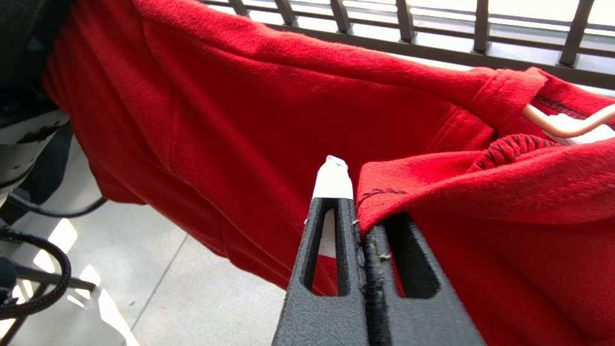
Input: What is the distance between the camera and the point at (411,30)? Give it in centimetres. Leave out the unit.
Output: 69.1
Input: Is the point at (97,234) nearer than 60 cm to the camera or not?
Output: No
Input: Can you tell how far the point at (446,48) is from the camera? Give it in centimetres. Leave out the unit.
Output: 67.0
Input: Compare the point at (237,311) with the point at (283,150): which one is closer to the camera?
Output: point at (283,150)
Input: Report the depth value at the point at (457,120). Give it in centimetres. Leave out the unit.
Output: 13.8
